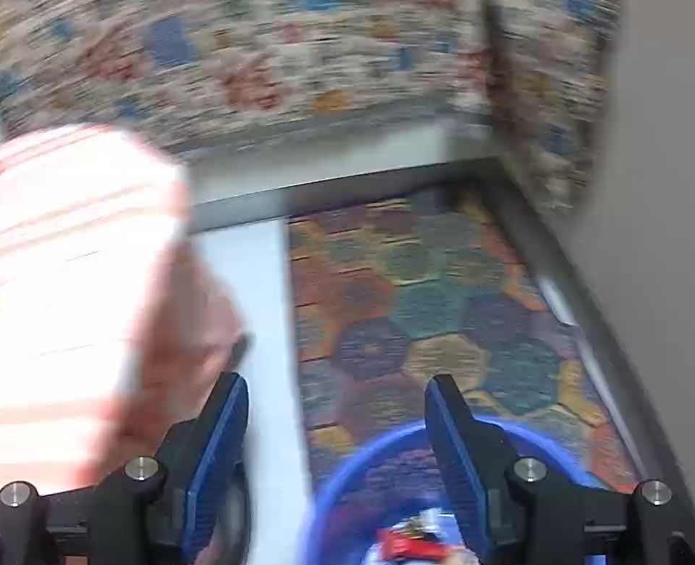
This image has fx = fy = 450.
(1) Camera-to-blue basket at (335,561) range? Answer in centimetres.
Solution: approx. 37.3 centimeters
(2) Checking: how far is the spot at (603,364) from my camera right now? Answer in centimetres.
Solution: approx. 59.3 centimeters
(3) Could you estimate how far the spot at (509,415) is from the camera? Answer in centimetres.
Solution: approx. 59.4 centimeters
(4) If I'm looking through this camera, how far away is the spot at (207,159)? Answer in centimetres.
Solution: approx. 80.7 centimeters
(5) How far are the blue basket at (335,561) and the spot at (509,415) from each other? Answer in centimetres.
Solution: approx. 33.8 centimeters
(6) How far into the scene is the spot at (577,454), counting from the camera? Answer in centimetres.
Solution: approx. 53.4 centimeters
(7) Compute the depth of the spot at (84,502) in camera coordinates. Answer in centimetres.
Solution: approx. 6.8 centimeters
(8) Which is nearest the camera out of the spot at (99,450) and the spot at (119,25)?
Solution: the spot at (99,450)
